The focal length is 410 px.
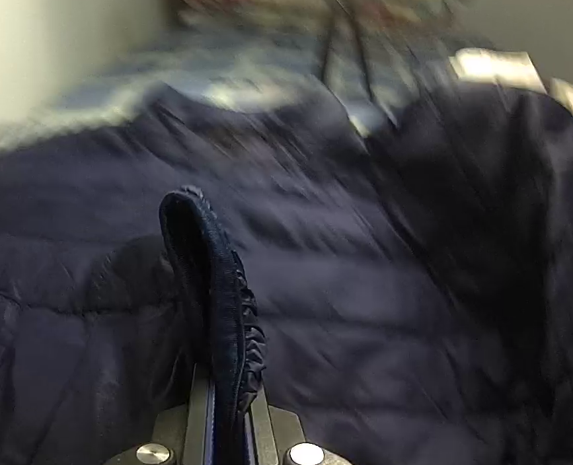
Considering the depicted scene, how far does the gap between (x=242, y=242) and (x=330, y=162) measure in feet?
0.394

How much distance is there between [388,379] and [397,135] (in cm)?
19.4

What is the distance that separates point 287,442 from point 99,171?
0.327 m

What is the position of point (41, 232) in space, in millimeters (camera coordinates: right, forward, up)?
(-185, 274, 2)

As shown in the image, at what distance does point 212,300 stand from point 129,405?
110mm

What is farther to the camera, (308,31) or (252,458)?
(308,31)

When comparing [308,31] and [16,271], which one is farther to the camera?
[308,31]

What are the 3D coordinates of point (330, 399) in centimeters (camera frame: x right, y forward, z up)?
(2.3, 18.9, -8.1)

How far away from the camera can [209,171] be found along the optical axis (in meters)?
0.344

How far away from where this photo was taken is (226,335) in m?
0.103

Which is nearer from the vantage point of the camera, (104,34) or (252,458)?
(252,458)

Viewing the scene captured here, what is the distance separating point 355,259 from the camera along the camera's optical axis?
26.6 centimetres

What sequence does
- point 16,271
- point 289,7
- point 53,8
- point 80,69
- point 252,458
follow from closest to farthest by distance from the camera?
point 252,458, point 16,271, point 53,8, point 80,69, point 289,7

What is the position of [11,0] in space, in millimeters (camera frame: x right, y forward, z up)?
(-381, 434, 358)

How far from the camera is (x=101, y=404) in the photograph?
6.86 inches

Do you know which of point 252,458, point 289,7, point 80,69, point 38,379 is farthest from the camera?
point 289,7

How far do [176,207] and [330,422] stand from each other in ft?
0.418

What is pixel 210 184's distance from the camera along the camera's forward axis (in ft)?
1.073

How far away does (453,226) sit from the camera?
0.262 meters

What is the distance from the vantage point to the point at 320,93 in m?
0.410

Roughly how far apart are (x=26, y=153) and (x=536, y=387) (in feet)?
1.577

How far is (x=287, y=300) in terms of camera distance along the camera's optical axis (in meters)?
0.237

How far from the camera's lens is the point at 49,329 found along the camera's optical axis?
0.206 metres
